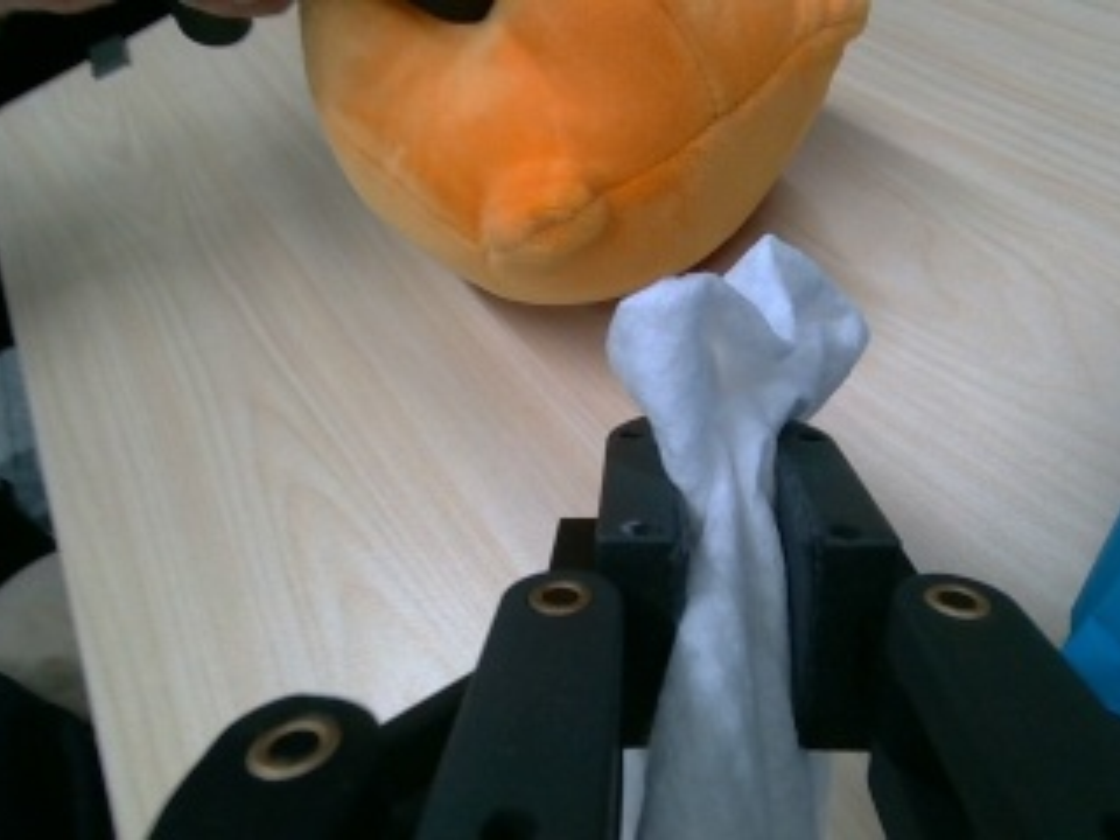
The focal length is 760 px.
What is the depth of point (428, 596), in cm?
18.6
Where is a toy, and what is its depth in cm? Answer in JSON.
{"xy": [568, 134], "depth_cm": 16.3}
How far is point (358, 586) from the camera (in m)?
0.192
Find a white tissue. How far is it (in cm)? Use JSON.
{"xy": [736, 344], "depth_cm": 9.6}
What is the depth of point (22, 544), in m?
0.432
